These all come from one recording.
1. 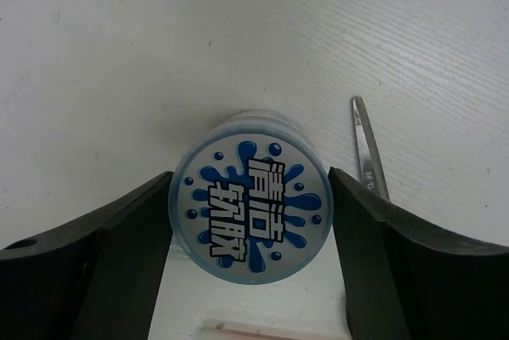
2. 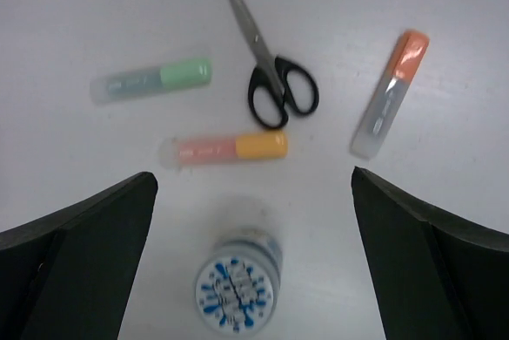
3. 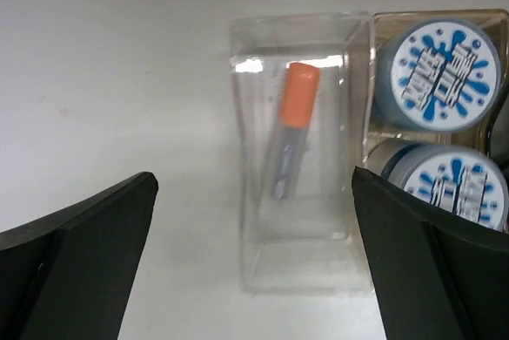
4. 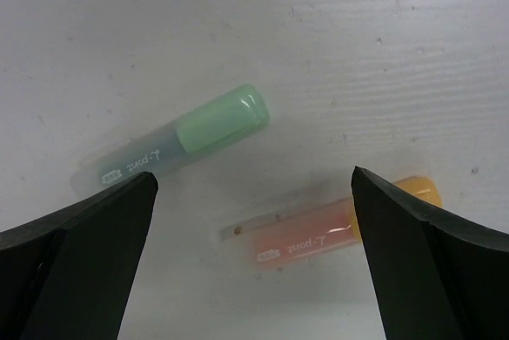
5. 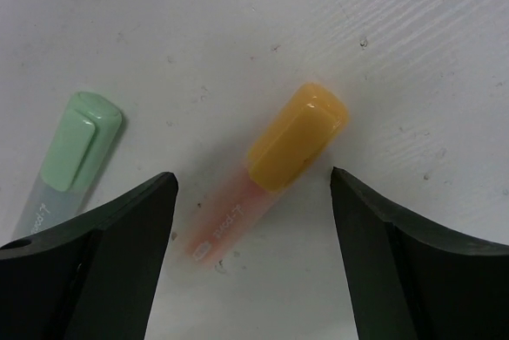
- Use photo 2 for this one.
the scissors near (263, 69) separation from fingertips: 187 mm.
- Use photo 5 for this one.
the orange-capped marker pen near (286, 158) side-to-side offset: Right: 13 mm.
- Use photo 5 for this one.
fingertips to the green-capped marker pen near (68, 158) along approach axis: 9 mm.
